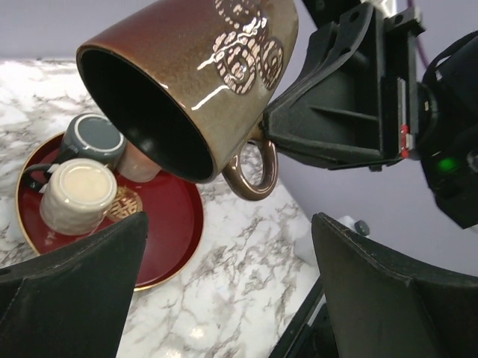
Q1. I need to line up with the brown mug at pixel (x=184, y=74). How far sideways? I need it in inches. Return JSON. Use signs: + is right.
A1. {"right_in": -0.4}

